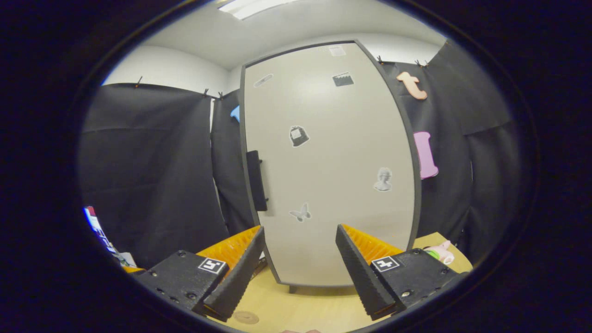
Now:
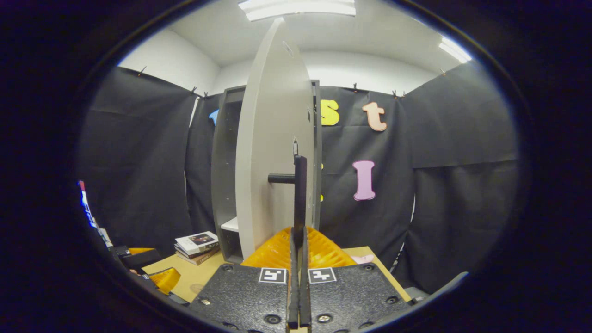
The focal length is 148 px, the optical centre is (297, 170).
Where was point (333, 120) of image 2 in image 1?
hidden
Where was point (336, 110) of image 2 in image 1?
hidden
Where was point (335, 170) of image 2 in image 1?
hidden
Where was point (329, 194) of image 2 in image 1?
hidden
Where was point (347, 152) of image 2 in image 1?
hidden
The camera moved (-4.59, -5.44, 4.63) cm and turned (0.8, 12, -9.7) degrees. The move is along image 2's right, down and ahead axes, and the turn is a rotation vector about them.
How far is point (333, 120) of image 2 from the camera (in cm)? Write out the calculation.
Same point in image 1: hidden, so can't triangulate
Depth by eye: about 97.5 cm
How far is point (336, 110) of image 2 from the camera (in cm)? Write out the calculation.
Same point in image 1: hidden, so can't triangulate
Depth by eye: about 97.8 cm
